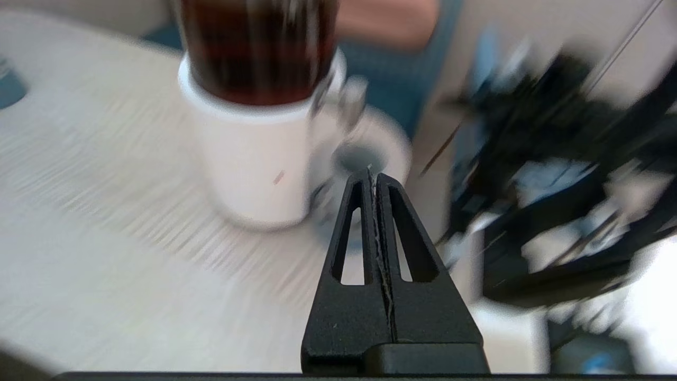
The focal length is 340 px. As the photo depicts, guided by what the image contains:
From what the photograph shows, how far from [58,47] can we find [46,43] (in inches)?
1.63

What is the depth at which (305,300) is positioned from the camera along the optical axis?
51.1 centimetres

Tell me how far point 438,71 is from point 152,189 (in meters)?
1.080

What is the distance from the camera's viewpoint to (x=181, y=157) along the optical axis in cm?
67.5

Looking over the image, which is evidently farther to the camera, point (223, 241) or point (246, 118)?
point (223, 241)

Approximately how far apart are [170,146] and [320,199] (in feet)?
1.157

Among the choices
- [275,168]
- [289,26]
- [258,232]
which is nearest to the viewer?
[289,26]

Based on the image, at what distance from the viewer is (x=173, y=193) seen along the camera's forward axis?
0.615m

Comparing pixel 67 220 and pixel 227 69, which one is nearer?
pixel 227 69

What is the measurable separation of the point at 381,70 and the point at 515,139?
2.949ft

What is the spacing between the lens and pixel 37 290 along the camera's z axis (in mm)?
480

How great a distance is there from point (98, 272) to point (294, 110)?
38.6cm

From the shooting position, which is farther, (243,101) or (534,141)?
(534,141)

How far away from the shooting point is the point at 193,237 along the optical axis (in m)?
0.562

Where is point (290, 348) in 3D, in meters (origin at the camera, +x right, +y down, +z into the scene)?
(-0.066, 0.208, 0.465)

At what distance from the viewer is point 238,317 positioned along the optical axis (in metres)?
0.486

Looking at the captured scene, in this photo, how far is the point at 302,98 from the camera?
414mm

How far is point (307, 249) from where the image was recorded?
569 mm

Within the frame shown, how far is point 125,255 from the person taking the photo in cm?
52.8

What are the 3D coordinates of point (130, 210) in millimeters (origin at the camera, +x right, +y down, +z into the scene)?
(-357, 27, 584)

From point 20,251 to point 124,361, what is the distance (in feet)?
0.850

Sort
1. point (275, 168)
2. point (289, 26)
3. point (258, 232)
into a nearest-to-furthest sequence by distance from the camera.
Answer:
point (289, 26)
point (275, 168)
point (258, 232)

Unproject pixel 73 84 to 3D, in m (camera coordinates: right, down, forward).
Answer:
(-0.615, -0.254, 0.787)
